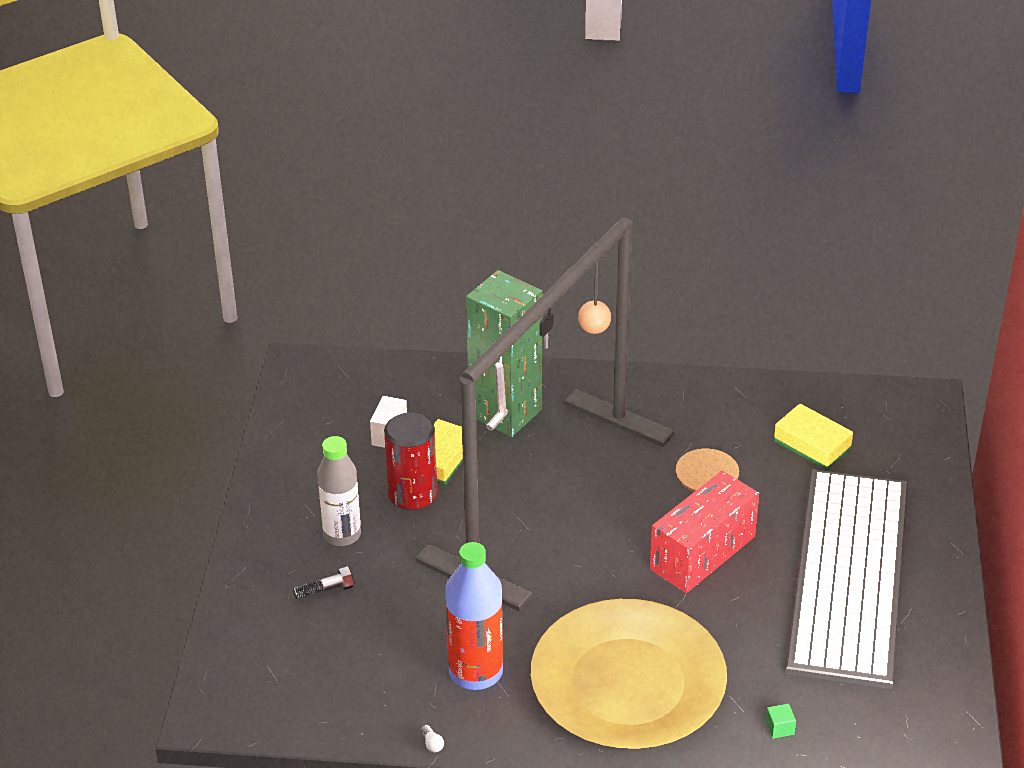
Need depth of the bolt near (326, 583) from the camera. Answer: roughly 2.63 m
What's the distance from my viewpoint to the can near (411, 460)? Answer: roughly 2.69 m
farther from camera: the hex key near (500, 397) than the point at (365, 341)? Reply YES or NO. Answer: NO
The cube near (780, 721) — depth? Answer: roughly 2.45 m
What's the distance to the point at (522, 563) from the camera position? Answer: roughly 2.68 m
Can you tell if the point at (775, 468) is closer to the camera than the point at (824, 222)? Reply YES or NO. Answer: YES
